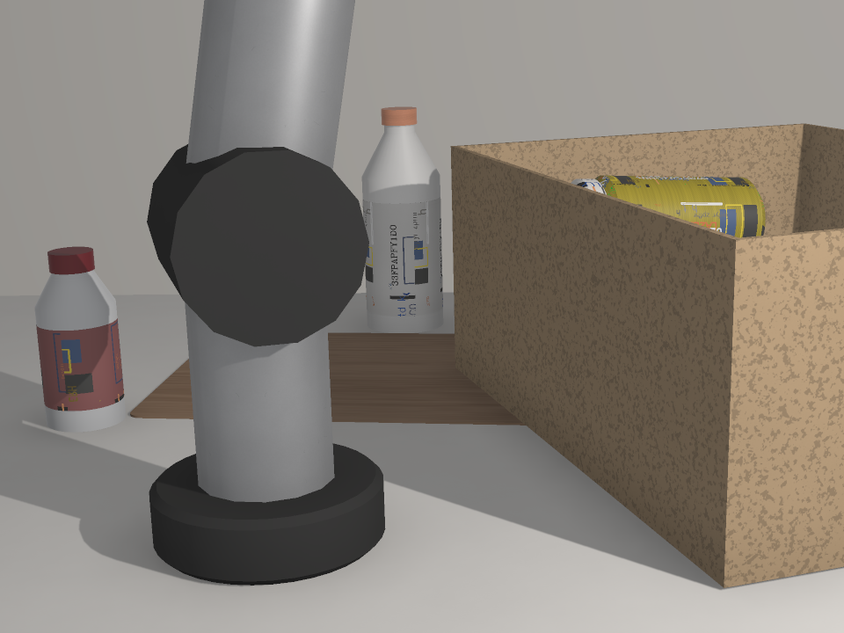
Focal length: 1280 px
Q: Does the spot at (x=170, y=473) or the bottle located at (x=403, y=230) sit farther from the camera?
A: bottle located at (x=403, y=230)
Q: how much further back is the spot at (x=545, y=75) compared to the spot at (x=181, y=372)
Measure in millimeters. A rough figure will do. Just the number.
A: 2446
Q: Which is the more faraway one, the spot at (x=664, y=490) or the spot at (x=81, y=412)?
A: spot at (x=81, y=412)
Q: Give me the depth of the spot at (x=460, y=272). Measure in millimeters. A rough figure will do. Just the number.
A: 953
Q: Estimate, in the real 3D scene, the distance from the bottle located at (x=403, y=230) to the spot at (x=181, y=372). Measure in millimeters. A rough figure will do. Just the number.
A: 220
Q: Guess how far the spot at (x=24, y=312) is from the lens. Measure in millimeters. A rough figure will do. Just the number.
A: 1205
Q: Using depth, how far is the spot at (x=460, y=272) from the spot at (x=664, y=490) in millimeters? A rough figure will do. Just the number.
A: 326
